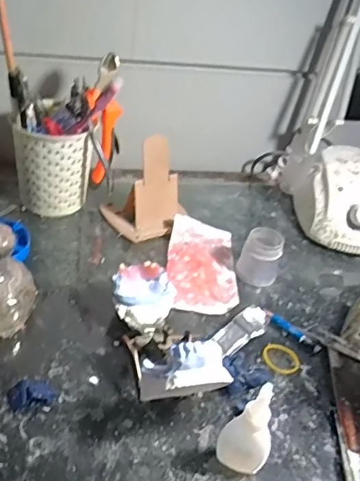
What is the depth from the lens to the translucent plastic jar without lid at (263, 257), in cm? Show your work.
Edges: (270, 228), (251, 285)
Real size across the line of sight ≈ 6.6 cm
Apparent size = √((270 − 251)² + (285 − 228)²) = 60 px
Focal length ≈ 510 px
Depth = focal length × real size ÷ apparent size = 510 × 6.6 ÷ 60 = 56.1 cm
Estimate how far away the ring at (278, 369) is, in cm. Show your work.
Edges: (262, 350), (300, 369)
Real size across the line of sight ≈ 3.9 cm
Apparent size = √((300 − 262)² + (369 − 350)²) = 42 px
Depth = focal length × real size ÷ apparent size = 510 × 3.9 ÷ 42 = 47.4 cm
